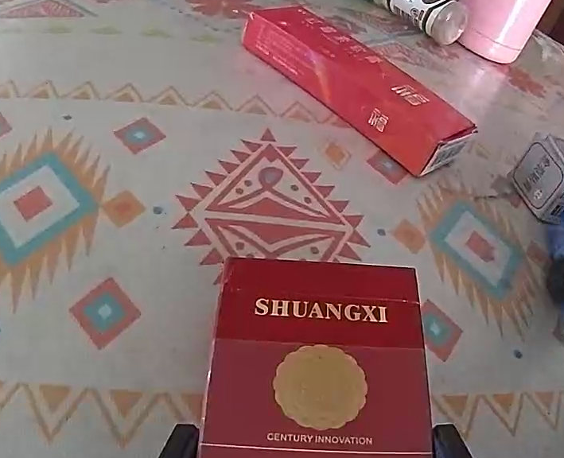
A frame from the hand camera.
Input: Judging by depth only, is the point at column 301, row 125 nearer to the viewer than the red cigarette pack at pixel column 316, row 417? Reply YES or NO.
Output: NO
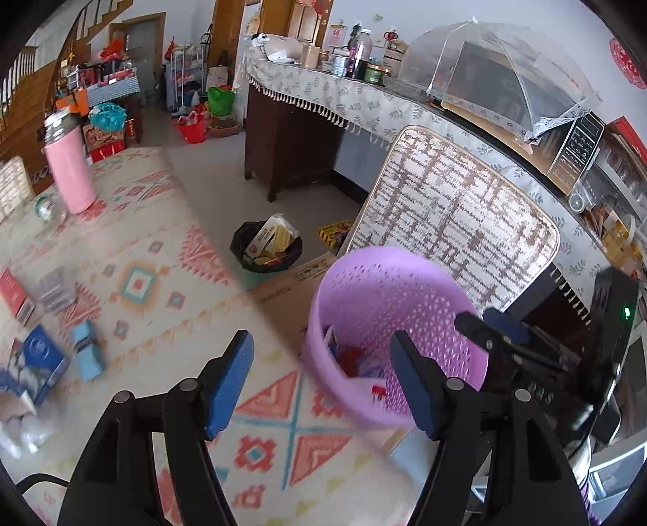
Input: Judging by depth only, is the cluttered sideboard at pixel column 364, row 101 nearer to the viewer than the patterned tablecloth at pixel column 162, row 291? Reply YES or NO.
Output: NO
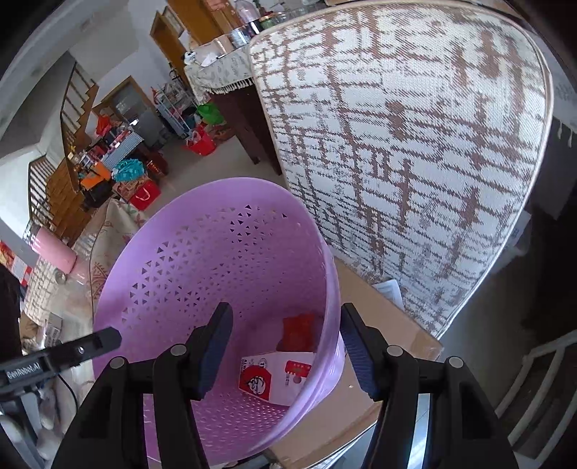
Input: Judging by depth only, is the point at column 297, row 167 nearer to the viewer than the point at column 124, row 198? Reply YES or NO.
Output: YES
